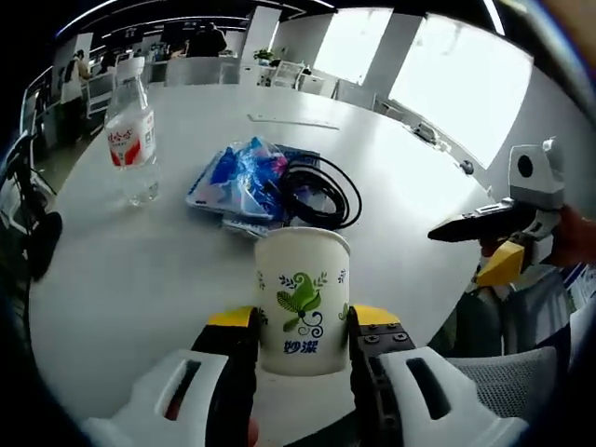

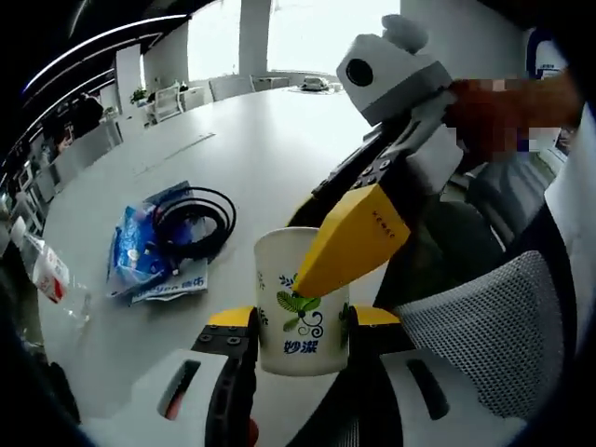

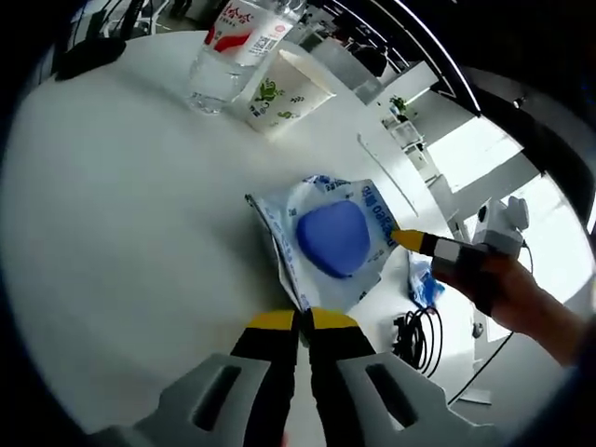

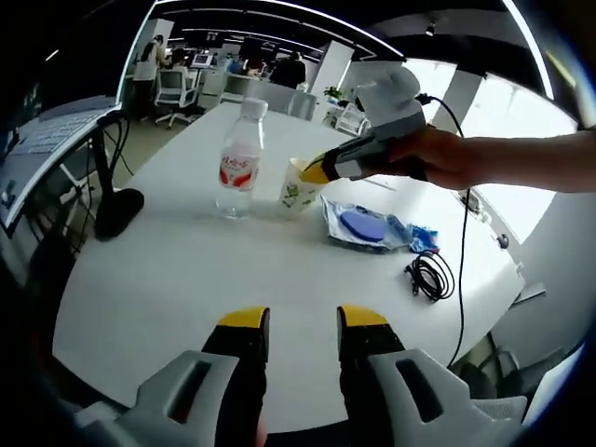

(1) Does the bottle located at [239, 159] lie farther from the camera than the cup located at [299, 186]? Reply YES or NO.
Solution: NO
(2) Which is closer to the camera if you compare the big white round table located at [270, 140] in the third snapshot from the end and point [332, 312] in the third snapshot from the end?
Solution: point [332, 312] in the third snapshot from the end
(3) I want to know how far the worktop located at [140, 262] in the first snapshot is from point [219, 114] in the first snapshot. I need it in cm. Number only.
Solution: 44.0
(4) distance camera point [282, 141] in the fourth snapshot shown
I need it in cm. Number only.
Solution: 61.2
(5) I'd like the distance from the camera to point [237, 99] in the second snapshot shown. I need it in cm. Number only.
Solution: 102.2
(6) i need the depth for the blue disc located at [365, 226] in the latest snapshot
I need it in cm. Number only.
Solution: 37.9
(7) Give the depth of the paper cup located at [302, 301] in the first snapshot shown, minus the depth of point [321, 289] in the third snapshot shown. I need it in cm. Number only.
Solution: -5.9
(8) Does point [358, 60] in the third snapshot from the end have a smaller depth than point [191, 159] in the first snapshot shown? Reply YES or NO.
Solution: YES
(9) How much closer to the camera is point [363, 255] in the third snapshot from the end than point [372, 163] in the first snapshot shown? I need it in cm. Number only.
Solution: 38.2
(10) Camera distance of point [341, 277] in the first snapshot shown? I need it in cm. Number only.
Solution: 10.6
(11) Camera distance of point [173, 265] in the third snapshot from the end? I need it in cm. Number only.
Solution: 19.1
